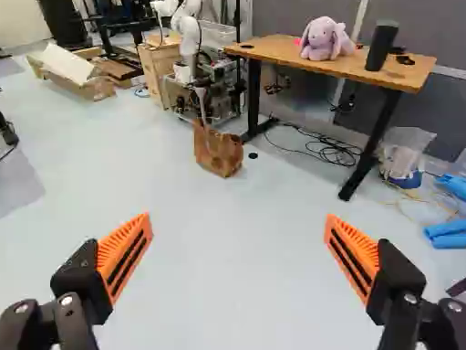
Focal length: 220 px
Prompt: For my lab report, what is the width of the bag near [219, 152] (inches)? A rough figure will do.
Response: 14 inches.

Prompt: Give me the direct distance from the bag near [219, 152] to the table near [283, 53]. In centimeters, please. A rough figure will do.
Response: 68 centimeters.

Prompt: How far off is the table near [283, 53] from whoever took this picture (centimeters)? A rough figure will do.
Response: 121 centimeters.

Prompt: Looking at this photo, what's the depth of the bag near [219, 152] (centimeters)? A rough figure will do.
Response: 140 centimeters.

